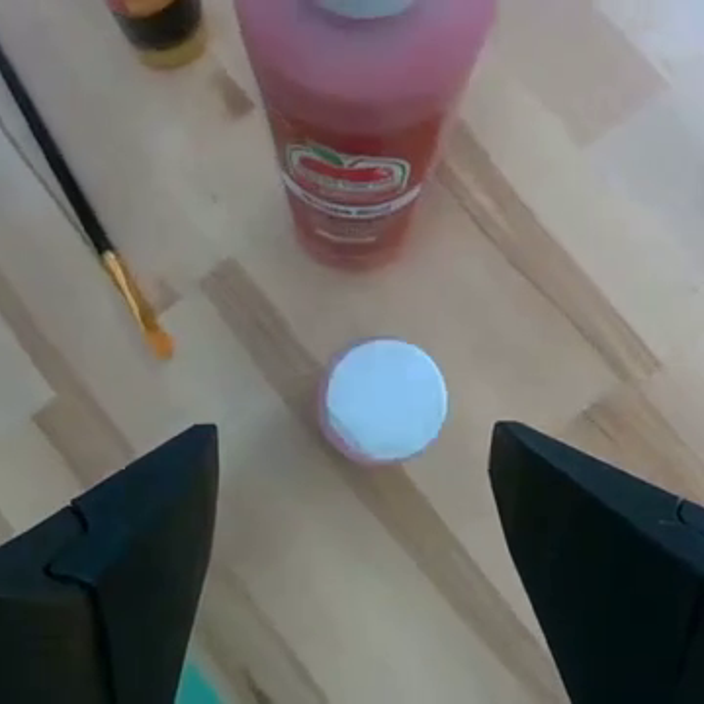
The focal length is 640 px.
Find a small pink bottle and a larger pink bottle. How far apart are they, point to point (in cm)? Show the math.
Small pink bottle: at (386, 399), depth ~ 14.1 cm
Larger pink bottle: at (360, 118), depth ~ 12.2 cm
Offset in the image plane ~ 5.6 cm
Depth offset = 14.1 - 12.2 = 1.9 cm
Straight-line distance = sqrt(offset in the image plane**2 + depth offset**2) = sqrt(5.6**2 + 1.9**2) = 5.9 cm
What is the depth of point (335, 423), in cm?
14.3
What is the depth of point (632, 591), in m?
0.069
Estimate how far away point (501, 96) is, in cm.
25.1
